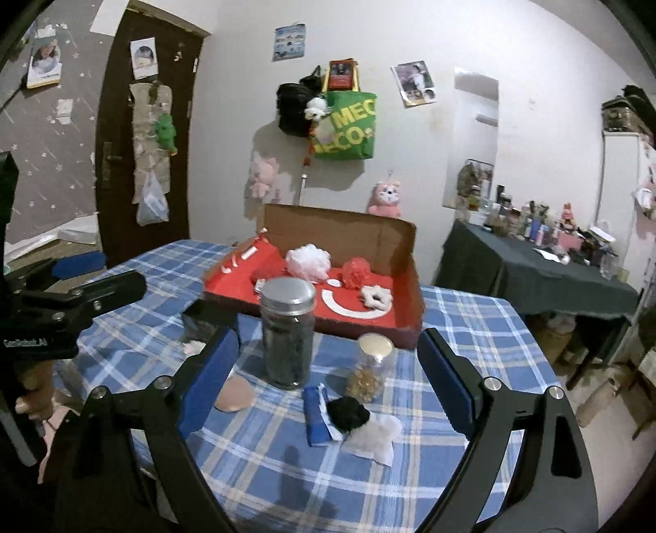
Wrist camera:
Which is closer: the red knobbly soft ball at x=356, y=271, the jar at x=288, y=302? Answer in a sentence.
Comparing the red knobbly soft ball at x=356, y=271 and the jar at x=288, y=302, the smaller distance from the camera belongs to the jar.
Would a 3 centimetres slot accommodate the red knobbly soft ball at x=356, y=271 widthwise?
no
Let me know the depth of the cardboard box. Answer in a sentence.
From where the picture was taken, the cardboard box is about 56.4 centimetres away.
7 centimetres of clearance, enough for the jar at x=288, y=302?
yes
